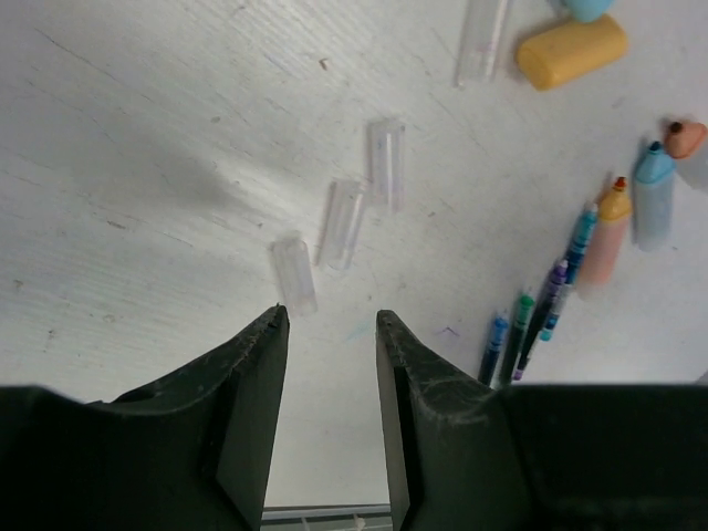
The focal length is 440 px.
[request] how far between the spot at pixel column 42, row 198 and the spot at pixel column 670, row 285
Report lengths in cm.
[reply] Roughly 47.8 centimetres
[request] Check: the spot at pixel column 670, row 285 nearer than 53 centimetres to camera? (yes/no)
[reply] Yes
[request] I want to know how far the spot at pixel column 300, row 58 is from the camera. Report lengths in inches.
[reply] Roughly 5.9 inches
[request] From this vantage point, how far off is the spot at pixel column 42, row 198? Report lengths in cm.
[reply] Roughly 14.2 centimetres
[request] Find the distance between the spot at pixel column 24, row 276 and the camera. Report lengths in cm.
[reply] Roughly 15.4 centimetres
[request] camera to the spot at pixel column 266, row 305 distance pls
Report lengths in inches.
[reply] Roughly 8.3 inches
